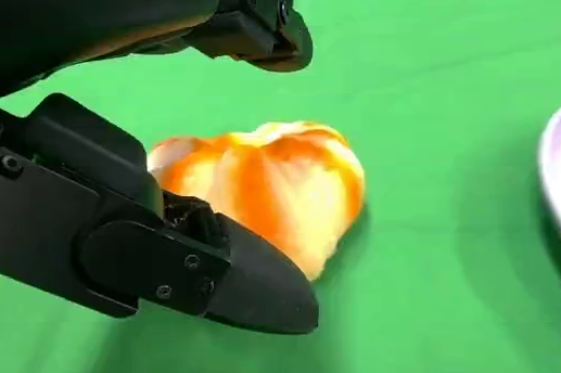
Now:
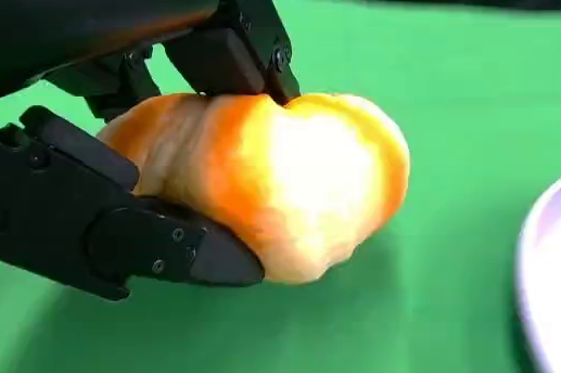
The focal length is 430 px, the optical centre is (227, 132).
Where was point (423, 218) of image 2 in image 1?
[451, 162]
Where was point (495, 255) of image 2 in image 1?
[520, 182]
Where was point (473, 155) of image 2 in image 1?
[484, 105]
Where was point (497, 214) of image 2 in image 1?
[515, 149]
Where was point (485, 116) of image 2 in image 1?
[487, 71]
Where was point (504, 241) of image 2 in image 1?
[525, 170]
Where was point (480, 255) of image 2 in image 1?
[506, 184]
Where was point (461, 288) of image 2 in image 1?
[496, 213]
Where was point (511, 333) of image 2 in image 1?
[546, 240]
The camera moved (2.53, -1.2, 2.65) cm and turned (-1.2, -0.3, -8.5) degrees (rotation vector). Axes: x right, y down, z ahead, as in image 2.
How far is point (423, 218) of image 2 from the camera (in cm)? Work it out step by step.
Same point in image 1: (451, 162)
Lens distortion: small
Corrected for the turn = (451, 162) rotated by (1.2, 0.3, 8.5) degrees = (447, 186)
Shift in y = 186 - 218 = -32 px
Pixels from centre = 186 - 132 = 54 px
Depth = (focal length * move down - pixels from centre * move ahead) / shift = (430 * (-1.2) - 54 * 2.65) / (-32) = (-516 - 143.1) / (-32) = -659.1 / (-32) = 20.6 cm
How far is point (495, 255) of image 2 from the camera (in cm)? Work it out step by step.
Same point in image 1: (520, 182)
Lens distortion: small
Corrected for the turn = (520, 182) rotated by (1.2, 0.3, 8.5) degrees = (512, 216)
Shift in y = 216 - 255 = -39 px
Pixels from centre = 216 - 132 = 84 px
Depth = (focal length * move down - pixels from centre * move ahead) / shift = (430 * (-1.2) - 84 * 2.65) / (-39) = (-516 - 222.6) / (-39) = -738.6 / (-39) = 18.9 cm
